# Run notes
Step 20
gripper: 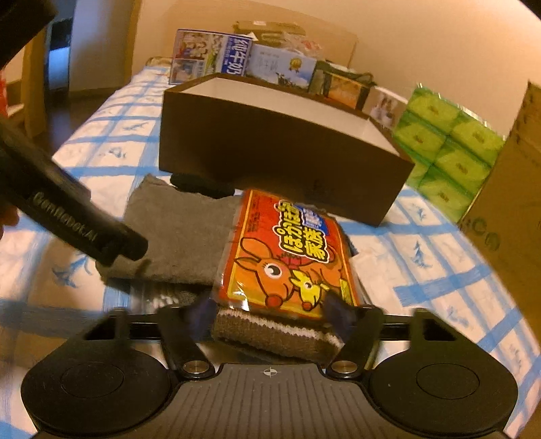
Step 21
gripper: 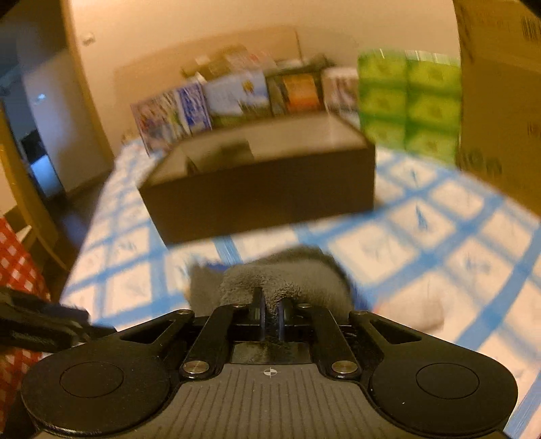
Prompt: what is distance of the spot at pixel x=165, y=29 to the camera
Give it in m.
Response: 1.178

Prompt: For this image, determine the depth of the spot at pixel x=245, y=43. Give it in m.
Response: 1.423

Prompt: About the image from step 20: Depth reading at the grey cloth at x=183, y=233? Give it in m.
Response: 0.196

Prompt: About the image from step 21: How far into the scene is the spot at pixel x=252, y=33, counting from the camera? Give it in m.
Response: 1.388

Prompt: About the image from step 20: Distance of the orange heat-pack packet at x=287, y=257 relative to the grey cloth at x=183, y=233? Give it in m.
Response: 0.086

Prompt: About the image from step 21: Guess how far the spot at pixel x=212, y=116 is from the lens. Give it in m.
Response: 0.937

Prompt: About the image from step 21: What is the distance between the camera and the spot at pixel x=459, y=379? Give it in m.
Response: 0.042

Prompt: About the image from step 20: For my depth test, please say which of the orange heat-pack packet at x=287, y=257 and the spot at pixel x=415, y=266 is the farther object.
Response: spot at pixel x=415, y=266

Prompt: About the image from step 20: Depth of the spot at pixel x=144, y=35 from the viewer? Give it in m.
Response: 1.115

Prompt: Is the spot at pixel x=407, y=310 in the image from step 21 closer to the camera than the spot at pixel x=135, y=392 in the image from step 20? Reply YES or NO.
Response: NO

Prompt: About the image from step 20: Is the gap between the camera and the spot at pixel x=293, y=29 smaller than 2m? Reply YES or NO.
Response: YES

